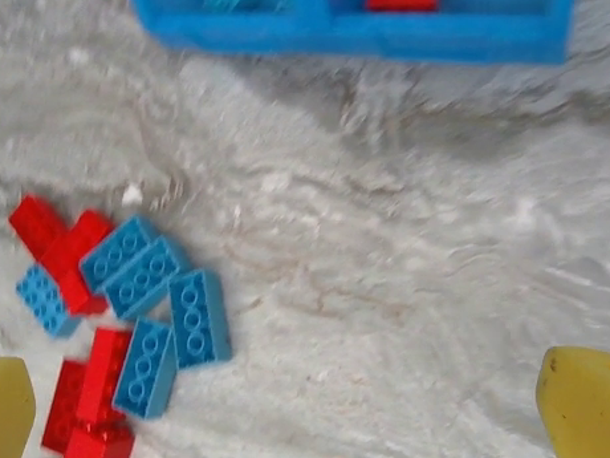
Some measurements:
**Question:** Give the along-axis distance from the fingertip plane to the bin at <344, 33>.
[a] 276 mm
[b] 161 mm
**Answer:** [a] 276 mm

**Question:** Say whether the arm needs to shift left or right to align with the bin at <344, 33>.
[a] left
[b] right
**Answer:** [b] right

